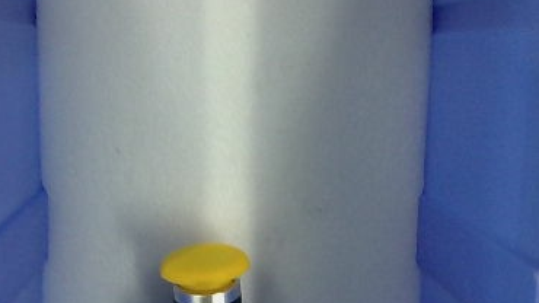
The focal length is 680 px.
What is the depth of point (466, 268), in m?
0.26
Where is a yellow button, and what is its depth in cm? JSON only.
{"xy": [206, 267], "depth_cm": 29.0}
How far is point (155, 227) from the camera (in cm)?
30.6
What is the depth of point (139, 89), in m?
0.30
